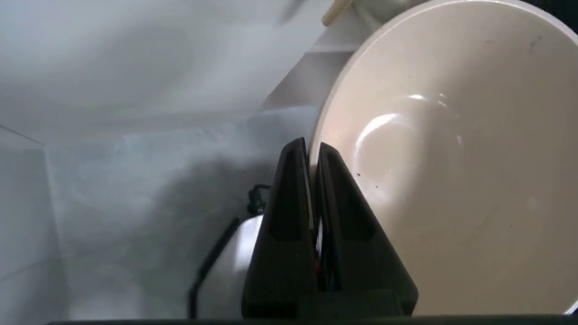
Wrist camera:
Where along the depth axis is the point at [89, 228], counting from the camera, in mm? Around 609 millimeters.
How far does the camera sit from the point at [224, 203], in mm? Roughly 723 millimeters.
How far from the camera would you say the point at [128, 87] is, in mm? 290 millimeters from the camera.
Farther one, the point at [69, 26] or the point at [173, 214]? The point at [173, 214] is deeper.
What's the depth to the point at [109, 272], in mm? Maybe 628 millimeters.
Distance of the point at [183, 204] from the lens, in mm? Looks like 685 millimeters.
